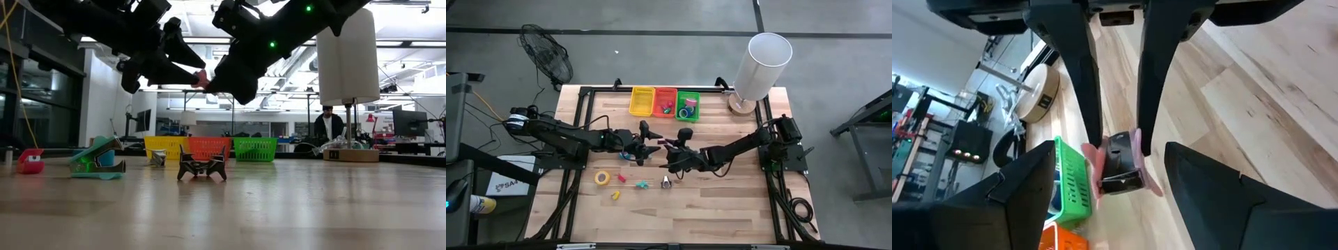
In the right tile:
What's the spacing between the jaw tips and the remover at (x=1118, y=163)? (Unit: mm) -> 4
